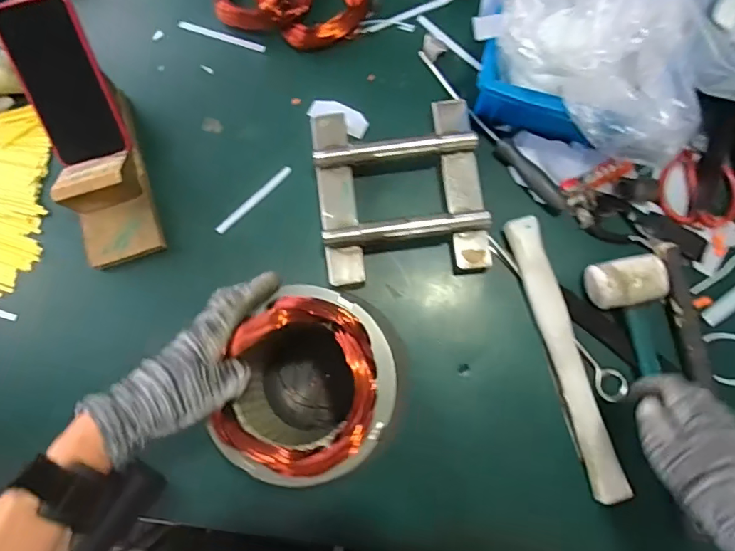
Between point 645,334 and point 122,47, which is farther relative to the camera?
point 122,47

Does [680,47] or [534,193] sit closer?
[680,47]

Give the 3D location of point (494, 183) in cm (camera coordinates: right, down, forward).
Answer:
(14.7, -10.6, 58.8)

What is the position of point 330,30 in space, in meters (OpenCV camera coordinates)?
(-0.044, -0.297, 0.616)

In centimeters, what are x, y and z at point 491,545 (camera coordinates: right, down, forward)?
(12.5, 27.1, 51.0)

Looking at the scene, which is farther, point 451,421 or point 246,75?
point 246,75

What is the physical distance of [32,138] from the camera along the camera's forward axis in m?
0.595

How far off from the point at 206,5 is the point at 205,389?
50.9cm

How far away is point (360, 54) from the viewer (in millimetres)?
617

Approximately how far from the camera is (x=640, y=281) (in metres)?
0.514

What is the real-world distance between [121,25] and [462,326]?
0.555m

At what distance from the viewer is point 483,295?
55.5 cm

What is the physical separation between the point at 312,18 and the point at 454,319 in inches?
15.57

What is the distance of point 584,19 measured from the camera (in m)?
0.508

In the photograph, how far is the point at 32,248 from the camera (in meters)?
0.575

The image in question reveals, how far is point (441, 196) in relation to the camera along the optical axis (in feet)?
1.915

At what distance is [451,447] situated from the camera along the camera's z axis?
0.542 m

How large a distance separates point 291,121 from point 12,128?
1.065 ft

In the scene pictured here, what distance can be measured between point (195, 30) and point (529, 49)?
1.332ft

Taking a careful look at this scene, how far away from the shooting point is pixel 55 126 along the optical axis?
57.5 centimetres

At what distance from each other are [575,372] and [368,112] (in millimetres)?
370
